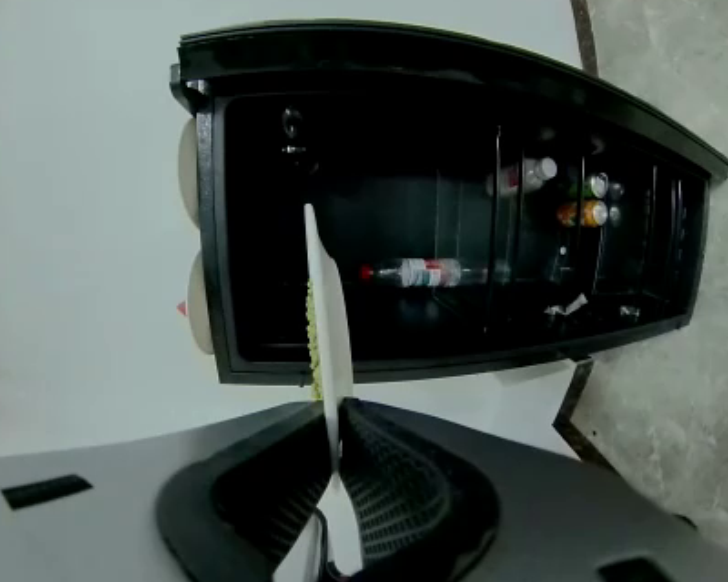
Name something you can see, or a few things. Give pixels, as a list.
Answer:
- plate (321, 308)

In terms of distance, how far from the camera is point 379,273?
1.950 ft

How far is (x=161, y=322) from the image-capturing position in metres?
0.630

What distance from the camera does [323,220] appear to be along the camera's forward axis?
57.5 centimetres

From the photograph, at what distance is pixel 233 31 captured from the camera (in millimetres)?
168

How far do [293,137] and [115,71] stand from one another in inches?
25.95

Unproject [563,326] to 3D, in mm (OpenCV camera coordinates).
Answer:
(351, 68, 437)

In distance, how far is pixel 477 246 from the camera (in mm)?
643

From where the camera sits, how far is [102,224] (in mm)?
528

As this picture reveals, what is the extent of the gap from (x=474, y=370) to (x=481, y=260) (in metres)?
0.354

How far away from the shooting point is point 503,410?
2.705 feet

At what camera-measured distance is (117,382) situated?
65.6 cm

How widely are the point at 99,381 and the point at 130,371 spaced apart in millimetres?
154

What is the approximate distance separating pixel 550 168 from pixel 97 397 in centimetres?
138.3

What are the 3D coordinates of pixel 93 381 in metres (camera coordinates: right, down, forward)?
(-0.863, 0.318, 0.642)

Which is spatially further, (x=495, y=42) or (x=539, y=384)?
(x=539, y=384)

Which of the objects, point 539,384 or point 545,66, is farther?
point 539,384

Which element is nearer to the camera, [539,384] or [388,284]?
[388,284]
